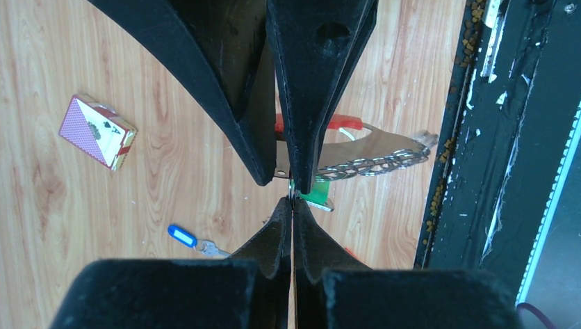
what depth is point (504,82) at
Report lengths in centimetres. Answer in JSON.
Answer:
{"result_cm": 33.7}
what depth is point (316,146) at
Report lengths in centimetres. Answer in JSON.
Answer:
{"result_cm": 10.2}
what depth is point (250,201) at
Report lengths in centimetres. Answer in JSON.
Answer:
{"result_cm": 41.8}
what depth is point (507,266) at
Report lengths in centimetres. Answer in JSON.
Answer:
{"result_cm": 37.7}
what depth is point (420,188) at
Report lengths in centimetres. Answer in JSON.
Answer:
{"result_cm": 37.7}
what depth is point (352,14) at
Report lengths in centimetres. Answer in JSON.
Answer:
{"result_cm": 6.0}
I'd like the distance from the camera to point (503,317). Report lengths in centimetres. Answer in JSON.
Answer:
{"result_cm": 3.0}
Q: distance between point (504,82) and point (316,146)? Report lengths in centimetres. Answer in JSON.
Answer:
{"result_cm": 34.5}
